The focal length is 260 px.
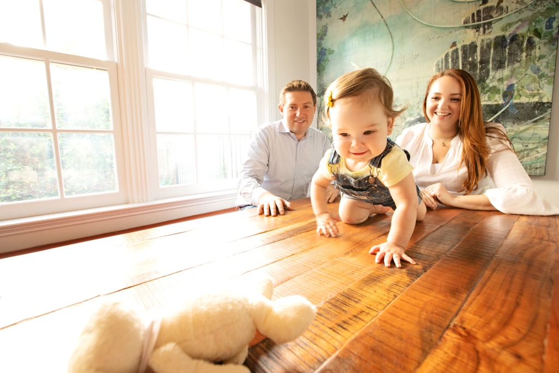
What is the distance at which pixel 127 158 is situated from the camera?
2320 millimetres

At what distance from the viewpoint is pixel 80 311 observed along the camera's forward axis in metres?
0.47

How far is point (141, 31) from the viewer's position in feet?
7.51

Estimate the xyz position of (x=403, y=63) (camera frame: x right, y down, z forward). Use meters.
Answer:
(1.35, -1.34, 2.86)

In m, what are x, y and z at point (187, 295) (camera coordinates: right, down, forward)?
(-0.12, 0.14, 0.35)

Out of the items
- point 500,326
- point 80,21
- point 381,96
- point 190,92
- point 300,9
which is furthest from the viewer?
point 300,9

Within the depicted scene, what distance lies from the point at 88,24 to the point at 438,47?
3159mm

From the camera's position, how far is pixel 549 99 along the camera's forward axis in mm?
2158

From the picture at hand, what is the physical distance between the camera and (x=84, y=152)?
7.06 ft

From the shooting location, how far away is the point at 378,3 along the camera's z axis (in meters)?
2.98

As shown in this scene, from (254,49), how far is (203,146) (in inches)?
55.3

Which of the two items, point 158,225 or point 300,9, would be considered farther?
point 300,9

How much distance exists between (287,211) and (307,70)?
311 cm

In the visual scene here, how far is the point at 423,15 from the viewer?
8.85 ft

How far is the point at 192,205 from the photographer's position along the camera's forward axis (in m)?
2.72

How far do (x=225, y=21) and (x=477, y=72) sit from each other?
261 cm

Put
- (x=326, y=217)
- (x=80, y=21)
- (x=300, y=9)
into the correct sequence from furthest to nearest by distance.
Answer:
(x=300, y=9) > (x=80, y=21) > (x=326, y=217)

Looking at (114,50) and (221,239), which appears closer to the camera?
(221,239)

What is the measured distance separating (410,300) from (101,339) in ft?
1.55

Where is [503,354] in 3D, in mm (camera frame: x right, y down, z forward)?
(293, 220, 345)

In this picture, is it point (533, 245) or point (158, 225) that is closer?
point (533, 245)

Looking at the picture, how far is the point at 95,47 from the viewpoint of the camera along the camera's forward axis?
7.09 feet

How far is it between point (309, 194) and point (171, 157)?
1.47 metres
